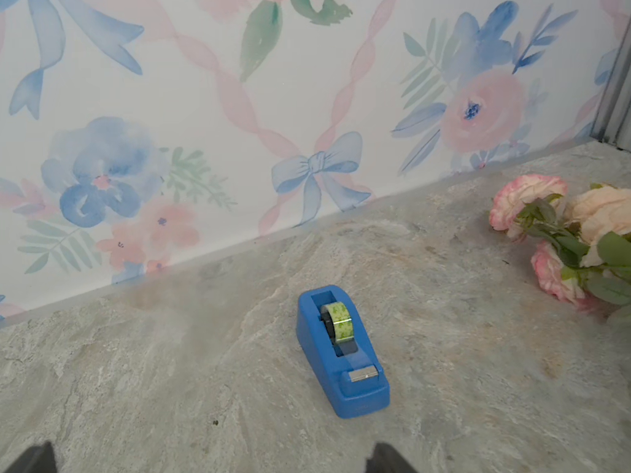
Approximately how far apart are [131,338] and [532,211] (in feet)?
1.61

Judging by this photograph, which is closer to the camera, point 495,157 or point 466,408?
point 466,408

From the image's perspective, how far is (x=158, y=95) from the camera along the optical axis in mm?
461

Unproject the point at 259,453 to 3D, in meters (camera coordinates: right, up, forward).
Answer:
(-0.053, -0.183, 0.374)

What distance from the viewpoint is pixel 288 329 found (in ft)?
1.58

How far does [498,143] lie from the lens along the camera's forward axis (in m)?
0.76

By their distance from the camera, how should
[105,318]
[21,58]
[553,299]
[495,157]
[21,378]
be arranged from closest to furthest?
[21,58], [21,378], [105,318], [553,299], [495,157]

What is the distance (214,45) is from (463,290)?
392mm

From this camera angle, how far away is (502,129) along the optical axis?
0.74 meters

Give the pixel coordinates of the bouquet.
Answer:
(604, 235)

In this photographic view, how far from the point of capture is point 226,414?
39.9cm

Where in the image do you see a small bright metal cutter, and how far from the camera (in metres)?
(363, 374), 0.392 metres

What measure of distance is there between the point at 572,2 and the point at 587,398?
20.10 inches

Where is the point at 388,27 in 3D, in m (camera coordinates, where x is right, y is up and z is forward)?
(0.086, 0.251, 0.565)

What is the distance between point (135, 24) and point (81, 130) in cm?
13.1

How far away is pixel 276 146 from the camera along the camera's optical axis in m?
0.57

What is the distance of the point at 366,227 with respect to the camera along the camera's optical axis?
0.62 meters

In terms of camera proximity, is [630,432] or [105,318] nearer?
[630,432]

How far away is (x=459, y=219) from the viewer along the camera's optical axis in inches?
24.92
